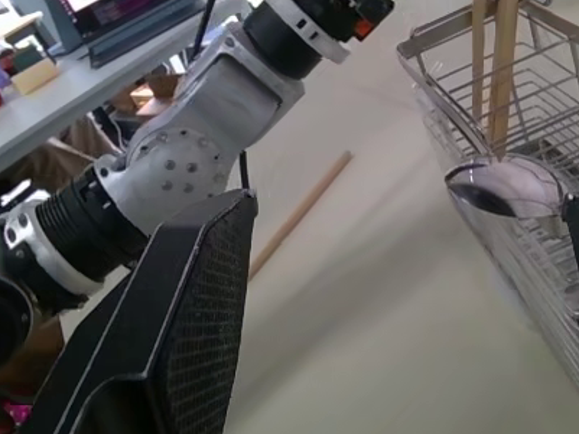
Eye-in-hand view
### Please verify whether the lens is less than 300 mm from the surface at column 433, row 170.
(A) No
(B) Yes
(A) No

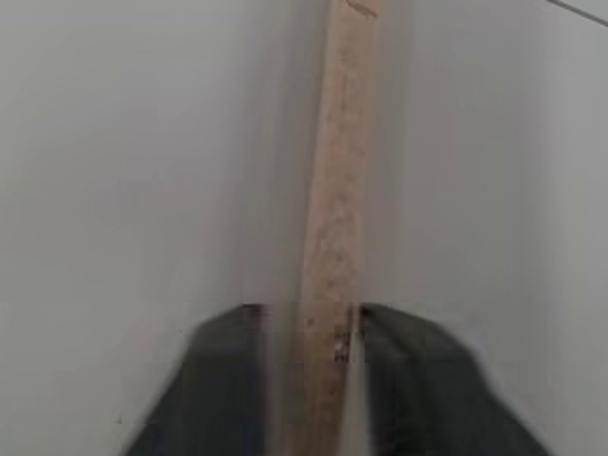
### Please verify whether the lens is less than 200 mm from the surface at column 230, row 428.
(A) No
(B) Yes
(B) Yes

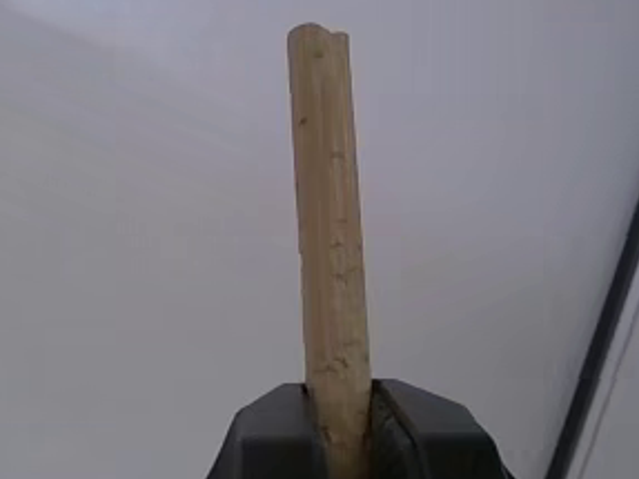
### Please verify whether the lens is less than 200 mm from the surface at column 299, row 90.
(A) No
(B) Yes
(B) Yes

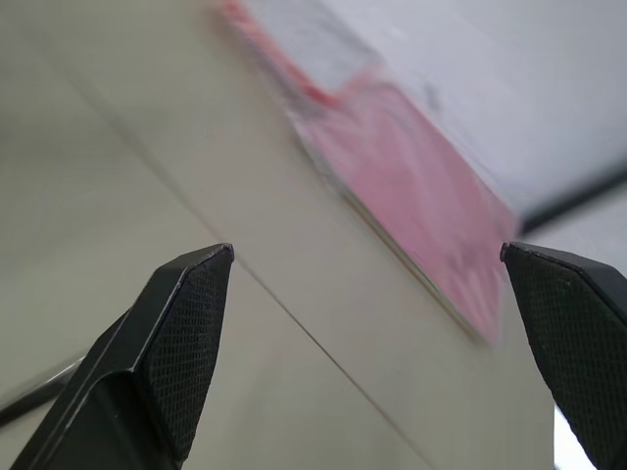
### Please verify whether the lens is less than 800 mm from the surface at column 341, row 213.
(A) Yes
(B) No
(A) Yes

